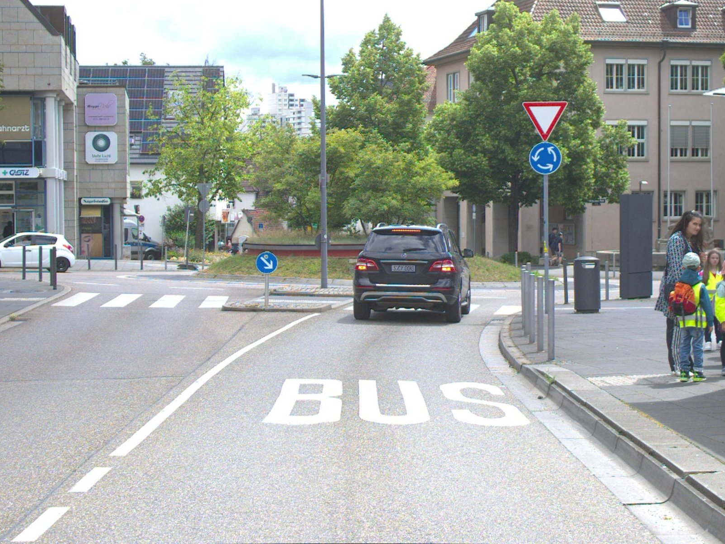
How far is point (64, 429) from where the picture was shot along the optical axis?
12.5 metres

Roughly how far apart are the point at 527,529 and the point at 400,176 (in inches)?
1611

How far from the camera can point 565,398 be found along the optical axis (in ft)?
48.8

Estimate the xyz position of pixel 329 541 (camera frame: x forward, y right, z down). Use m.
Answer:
(7.94, -0.17, 1.37)

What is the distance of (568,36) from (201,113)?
18975mm

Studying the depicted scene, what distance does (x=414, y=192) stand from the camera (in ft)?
161

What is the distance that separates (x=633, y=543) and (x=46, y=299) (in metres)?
25.7

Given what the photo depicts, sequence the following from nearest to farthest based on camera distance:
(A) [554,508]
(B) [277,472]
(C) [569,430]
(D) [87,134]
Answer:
(A) [554,508] < (B) [277,472] < (C) [569,430] < (D) [87,134]

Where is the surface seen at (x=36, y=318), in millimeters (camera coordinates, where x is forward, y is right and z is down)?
(27807, -5860, 837)

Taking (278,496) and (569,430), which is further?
(569,430)

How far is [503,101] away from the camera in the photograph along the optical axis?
7242 centimetres

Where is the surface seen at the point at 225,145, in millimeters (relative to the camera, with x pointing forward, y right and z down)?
(75053, -6622, -6080)

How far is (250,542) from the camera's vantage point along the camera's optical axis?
8015 mm

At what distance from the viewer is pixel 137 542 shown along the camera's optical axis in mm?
7854

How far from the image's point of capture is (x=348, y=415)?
13.5 metres

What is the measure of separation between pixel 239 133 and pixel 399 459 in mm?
65095

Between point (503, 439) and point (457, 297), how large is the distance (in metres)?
14.8

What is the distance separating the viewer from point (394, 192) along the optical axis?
161 feet

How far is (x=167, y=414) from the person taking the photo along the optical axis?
13.4 m

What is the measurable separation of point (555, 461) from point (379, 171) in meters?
38.8

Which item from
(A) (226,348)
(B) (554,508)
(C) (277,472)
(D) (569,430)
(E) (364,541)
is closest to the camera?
(E) (364,541)

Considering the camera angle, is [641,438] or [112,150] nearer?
[641,438]

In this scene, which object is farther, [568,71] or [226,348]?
[568,71]
